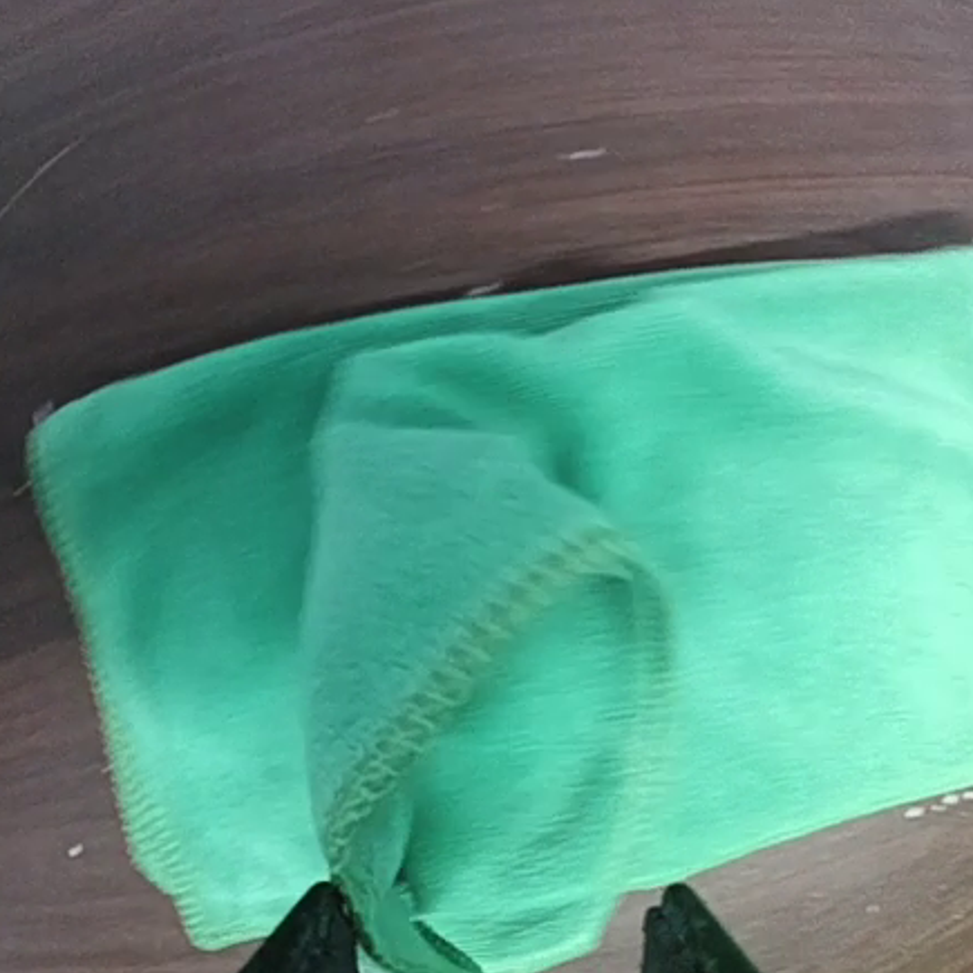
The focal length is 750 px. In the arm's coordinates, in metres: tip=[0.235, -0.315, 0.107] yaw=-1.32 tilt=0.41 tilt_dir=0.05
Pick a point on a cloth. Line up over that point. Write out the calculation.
Cloth: pixel (504, 611)
Going straight down, the gripper lands at: (471, 757)
Error right in the picture: about 0.002 m
Error up in the picture: about 0.041 m
Picture right, in the arm's axes = (cos(yaw), sin(yaw)) = (cos(-1.32), sin(-1.32)) = (0.248, -0.969)
Picture up, in the arm's axes = (-sin(yaw), cos(yaw)) = (0.969, 0.248)
Move = error right * picture right + error up * picture up = 0.002 * (0.248, -0.969) + 0.041 * (0.969, 0.248) = (0.040, 0.008) m
New position = tip + move = (0.235, -0.315) + (0.040, 0.008) = (0.275, -0.307) m
Length of the move = sqrt(0.040^2 + 0.008^2) = 0.041 m
Lined up already (within 0.02 m)? 0.041 >= 0.02, so no
